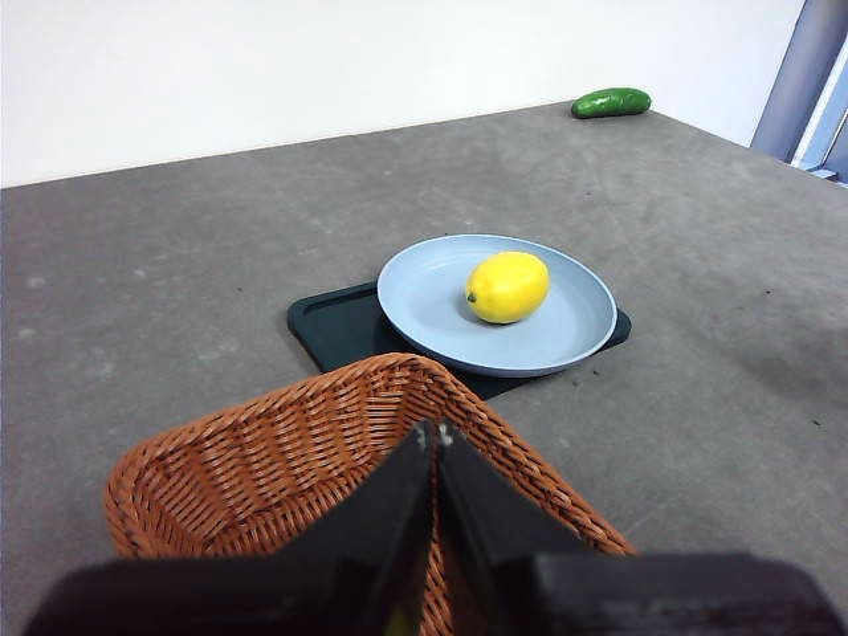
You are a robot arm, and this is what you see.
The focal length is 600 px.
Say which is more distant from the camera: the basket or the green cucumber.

the green cucumber

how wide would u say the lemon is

approximately 70 mm

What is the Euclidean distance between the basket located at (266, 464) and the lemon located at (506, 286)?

approximately 241 mm

